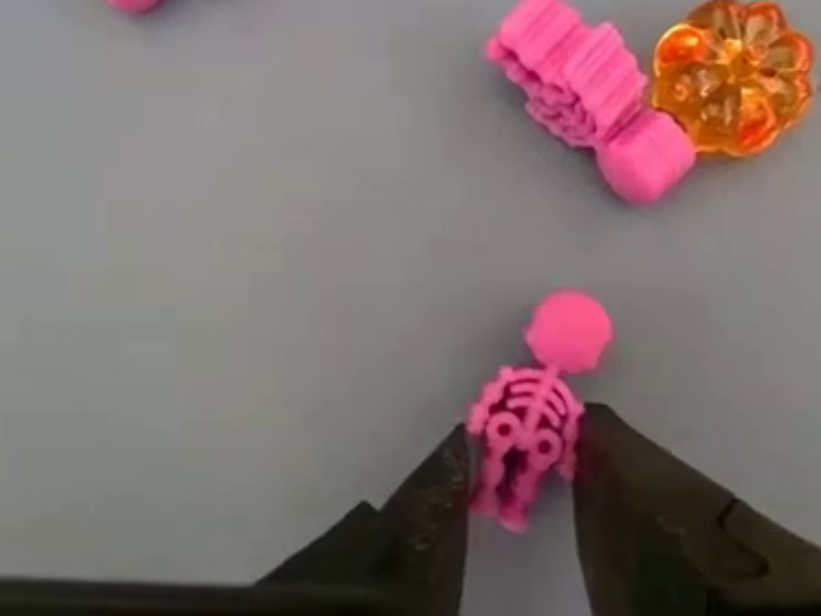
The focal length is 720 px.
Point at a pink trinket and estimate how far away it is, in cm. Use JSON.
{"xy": [524, 414], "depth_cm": 10.3}
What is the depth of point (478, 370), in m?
0.112
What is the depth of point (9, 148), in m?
0.116
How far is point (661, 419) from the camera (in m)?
0.111
